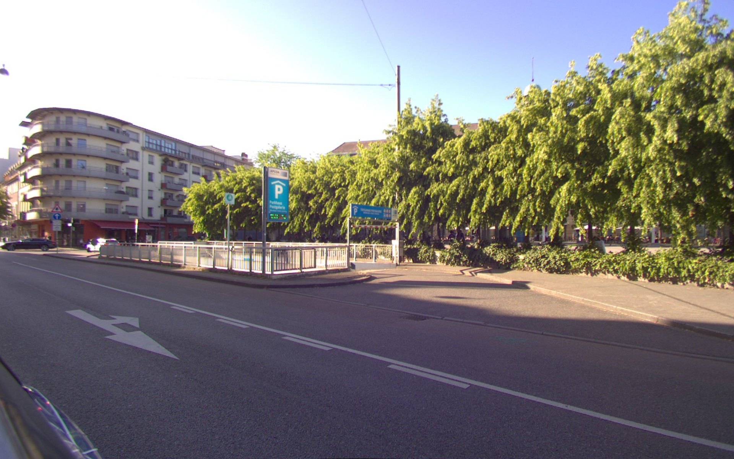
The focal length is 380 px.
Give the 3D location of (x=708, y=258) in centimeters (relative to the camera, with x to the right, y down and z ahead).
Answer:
(984, 84, 1079)

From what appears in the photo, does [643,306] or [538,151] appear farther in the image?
[538,151]

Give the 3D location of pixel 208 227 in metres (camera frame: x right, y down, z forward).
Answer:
(-14.19, -0.06, 35.48)

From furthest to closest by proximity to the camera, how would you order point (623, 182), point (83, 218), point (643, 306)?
point (83, 218) → point (623, 182) → point (643, 306)

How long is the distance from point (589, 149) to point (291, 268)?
1095 cm

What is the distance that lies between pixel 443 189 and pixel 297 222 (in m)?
14.7

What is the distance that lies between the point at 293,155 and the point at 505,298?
4802cm

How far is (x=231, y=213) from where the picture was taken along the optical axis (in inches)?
1305

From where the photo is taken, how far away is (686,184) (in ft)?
34.5

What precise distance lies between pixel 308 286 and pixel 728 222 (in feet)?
40.1

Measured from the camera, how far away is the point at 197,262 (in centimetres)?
1677

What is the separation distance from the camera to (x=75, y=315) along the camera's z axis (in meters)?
7.27

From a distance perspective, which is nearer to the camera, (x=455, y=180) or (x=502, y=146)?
(x=502, y=146)

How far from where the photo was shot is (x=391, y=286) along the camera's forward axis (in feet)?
40.0

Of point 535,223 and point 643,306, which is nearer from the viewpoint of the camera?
point 643,306

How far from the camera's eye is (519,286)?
38.7 feet

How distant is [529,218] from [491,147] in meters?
3.19

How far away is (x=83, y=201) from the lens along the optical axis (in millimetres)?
52193

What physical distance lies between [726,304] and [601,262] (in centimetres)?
469

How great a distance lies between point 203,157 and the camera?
74422 millimetres

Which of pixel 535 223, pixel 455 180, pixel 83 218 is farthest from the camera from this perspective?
pixel 83 218

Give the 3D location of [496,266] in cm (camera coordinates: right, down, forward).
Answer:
(594, 162, 1673)

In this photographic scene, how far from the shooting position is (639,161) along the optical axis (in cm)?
1114
